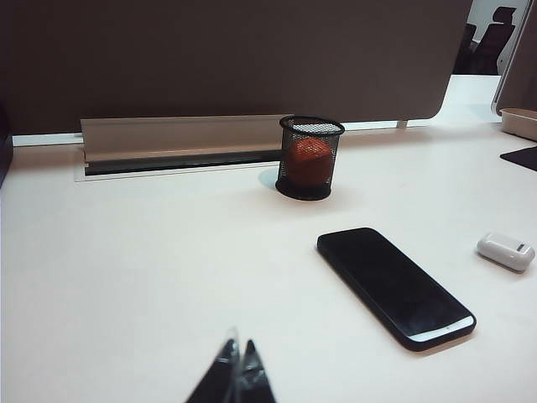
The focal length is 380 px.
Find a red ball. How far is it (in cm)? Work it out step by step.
Position in the image: (308, 157)
Endpoints: (308, 138), (308, 186)
Size in pixels = 186 - 138 = 48 px
Actual size ≈ 6.7 cm
Depth = focal length · actual size / size in pixels = 380 · 6.7 / 48 = 53.0 cm
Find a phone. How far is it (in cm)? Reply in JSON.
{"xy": [424, 316], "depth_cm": 33.0}
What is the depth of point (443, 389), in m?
0.277
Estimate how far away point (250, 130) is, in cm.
71.3
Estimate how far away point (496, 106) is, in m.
1.022
